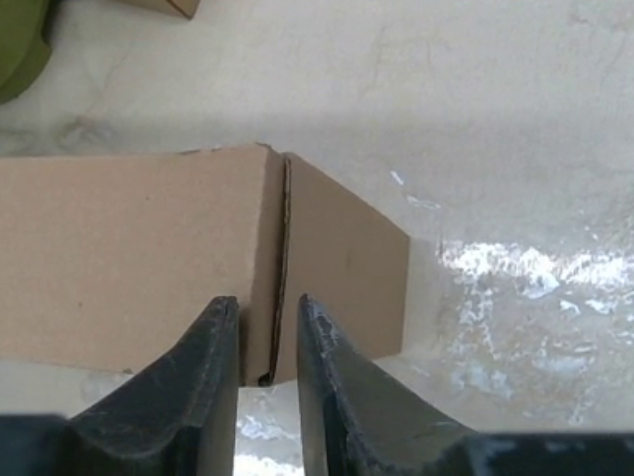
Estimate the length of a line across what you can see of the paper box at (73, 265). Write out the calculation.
Real size ≈ 5.7 cm
Endpoints: (73, 157), (73, 365)
Apparent size = 365 - 157 = 208 px
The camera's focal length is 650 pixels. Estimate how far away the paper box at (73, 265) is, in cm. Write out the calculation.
Distance = focal length * real size / apparent size = 650 * 5.7 / 208 = 17.8 cm
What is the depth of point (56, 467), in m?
0.033
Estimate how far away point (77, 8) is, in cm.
43.4
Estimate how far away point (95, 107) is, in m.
0.417
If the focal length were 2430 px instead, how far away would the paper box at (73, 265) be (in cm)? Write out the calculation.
Distance = focal length * real size / apparent size = 2430 * 5.7 / 208 = 66.6 cm
